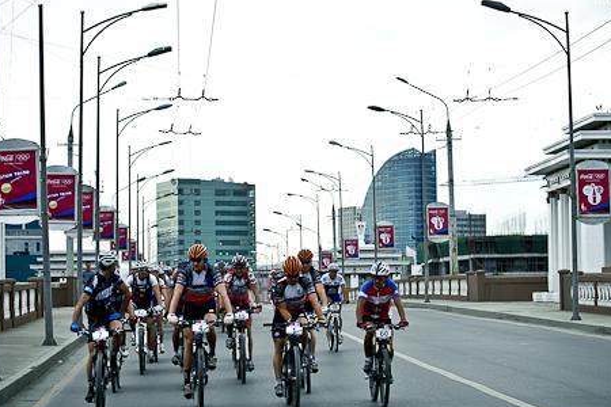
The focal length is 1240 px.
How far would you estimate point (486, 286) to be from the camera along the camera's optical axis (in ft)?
184

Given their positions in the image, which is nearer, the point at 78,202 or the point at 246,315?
the point at 246,315

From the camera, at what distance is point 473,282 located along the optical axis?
183ft

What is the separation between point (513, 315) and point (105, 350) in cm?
2609

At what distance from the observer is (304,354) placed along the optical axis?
15.2m

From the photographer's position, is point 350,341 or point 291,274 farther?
point 350,341

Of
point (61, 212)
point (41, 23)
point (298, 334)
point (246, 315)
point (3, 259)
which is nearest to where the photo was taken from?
point (298, 334)

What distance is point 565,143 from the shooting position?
58848 millimetres

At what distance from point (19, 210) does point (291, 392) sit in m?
15.3

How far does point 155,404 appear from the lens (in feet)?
49.1

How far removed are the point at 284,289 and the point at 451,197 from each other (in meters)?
38.8

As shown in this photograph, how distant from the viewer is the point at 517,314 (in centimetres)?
3898

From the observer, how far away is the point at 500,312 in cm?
4117

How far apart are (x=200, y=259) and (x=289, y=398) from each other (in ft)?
7.80

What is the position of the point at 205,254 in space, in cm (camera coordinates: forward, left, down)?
(1574, 127, 65)

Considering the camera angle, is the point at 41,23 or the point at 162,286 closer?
the point at 162,286

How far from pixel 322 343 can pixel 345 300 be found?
47.4 m

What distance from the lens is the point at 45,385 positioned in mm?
18030

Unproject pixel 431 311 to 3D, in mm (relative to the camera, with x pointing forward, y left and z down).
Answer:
(49761, -5063, 4352)

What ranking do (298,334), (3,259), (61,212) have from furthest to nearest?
1. (3,259)
2. (61,212)
3. (298,334)

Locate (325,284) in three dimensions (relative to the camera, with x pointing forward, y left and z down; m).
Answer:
(24.64, -0.39, 1.61)

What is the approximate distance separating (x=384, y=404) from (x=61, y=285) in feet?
140

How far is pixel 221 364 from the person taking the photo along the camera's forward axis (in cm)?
2159
